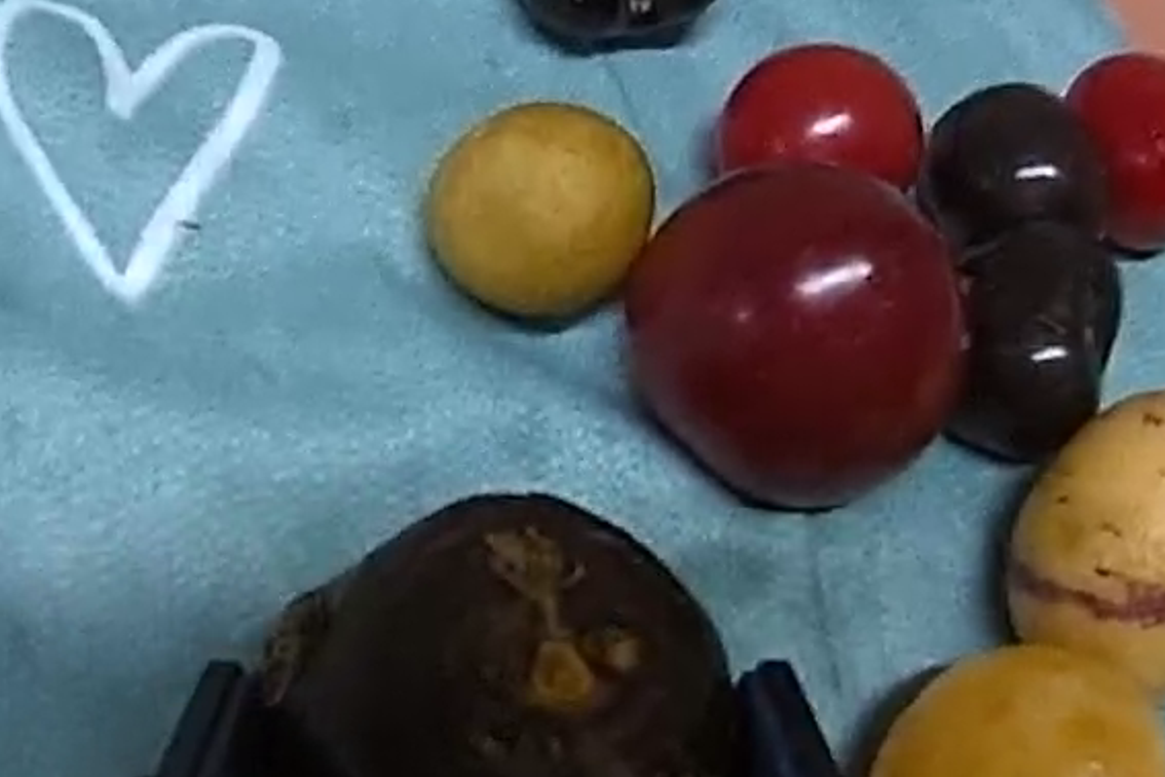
1. Which of the red fruit located at <796, 311> or the dark brown wrinkled fruit located at <498, 710> has the larger y coordinate if y increases downward in the image? Answer in JSON.
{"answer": "the dark brown wrinkled fruit"}
2. In a horizontally flipped copy of this photo, which side of the red fruit located at <796, 311> would the dark brown wrinkled fruit located at <498, 710> be on: right or left? Answer in JSON.
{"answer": "right"}
3. Would the red fruit located at <796, 311> have to move rightward in the picture to reach its centre? Answer in JSON.
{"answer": "no"}
